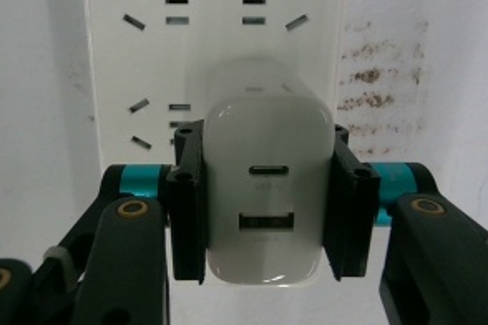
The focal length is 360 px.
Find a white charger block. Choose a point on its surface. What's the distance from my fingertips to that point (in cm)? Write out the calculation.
Where the fingertips would meet: pixel (248, 151), depth ~ 11.2 cm
White charger block: pixel (268, 123), depth ~ 8.3 cm
Forward = object depth - fingertip depth = 8.3 - 11.2 = -2.9 cm
Right of the fingertips ~ 0.2 cm
Down from the fingertips ~ -0.8 cm
Straight-line distance = sqrt(forward**2 + right**2 + down**2) = sqrt((-2.9)**2 + 0.2**2 + (-0.8)**2) = 3.0 cm
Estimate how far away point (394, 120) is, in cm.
15.8
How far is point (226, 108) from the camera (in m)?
0.082
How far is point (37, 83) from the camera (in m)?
0.153
